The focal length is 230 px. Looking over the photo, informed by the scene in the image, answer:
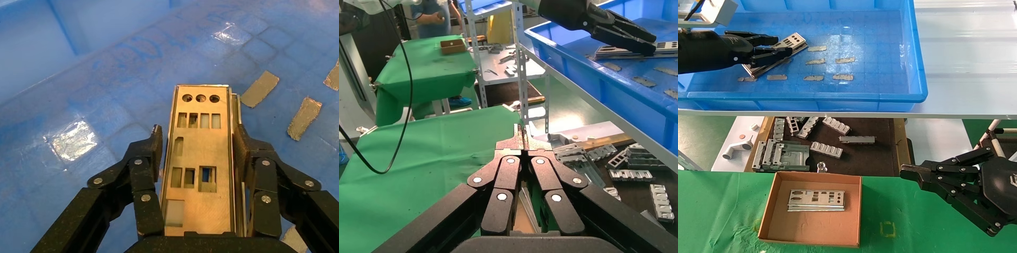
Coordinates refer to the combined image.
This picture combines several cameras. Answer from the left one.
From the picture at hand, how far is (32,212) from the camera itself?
0.163 m

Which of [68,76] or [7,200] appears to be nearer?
[7,200]

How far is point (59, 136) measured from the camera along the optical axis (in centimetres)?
19.6

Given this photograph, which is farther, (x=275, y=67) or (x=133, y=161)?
(x=275, y=67)

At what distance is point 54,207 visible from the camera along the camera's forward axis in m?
0.164

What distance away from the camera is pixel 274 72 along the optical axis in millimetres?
216

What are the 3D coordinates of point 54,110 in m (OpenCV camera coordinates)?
(-0.101, -0.014, 0.212)

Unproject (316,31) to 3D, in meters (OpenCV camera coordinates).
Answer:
(0.166, -0.108, 0.246)

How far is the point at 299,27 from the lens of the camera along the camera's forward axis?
0.826ft

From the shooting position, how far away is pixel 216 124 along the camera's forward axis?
0.557 ft

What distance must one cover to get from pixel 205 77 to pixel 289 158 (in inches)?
4.14

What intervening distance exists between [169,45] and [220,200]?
0.176m

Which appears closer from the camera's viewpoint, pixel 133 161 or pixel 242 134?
pixel 133 161

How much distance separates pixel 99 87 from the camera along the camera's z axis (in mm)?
223

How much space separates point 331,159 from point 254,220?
0.123m

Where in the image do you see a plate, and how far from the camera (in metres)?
[198, 158], 0.154 metres

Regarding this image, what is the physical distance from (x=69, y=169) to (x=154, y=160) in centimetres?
8.3

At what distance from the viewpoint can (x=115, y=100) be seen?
0.698ft
